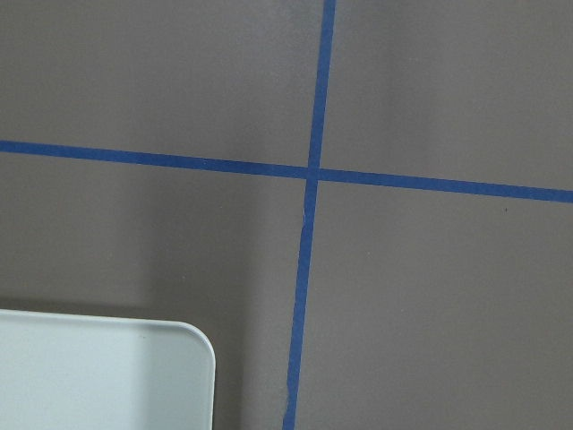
| sensor-to-surface at column 98, row 319 distance | 0.350 m |
| dist the surface at column 12, row 80 to the surface at column 98, row 319 | 0.221 m |
| the surface at column 12, row 80 camera distance | 0.357 m |
| camera depth of the surface at column 85, row 227 | 0.356 m |
| viewer distance to the surface at column 132, row 334 | 0.352 m |
| the surface at column 279, row 240 z distance from camera | 0.353 m |
| the surface at column 525, row 208 camera distance | 0.349 m |
| sensor-to-surface at column 19, row 281 distance | 0.357 m |
